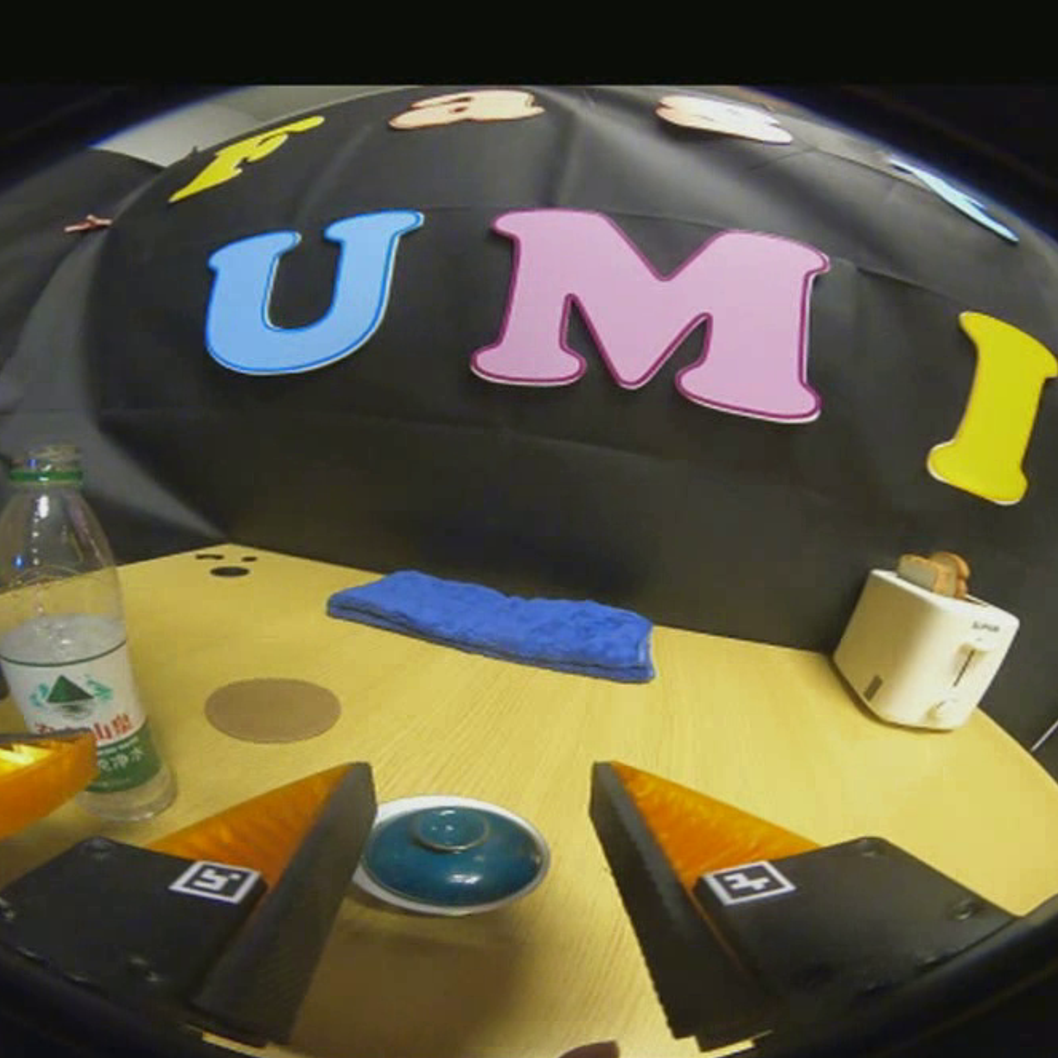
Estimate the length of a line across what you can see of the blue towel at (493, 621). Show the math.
Physical size: about 34.5 cm
Endpoints: (336, 595), (651, 649)
Size in pixels = sqrt((651 - 336)^2 + (649 - 595)^2) = 320 px
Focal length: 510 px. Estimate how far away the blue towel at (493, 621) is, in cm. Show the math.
Depth = focal length * physical size / size in pixels = 510 * 34.5 / 320 = 55.0 cm
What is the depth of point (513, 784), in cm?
29.3
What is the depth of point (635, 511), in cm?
57.8
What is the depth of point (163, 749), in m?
0.264
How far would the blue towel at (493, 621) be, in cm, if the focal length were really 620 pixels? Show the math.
Depth = focal length * physical size / size in pixels = 620 * 34.5 / 320 = 66.8 cm
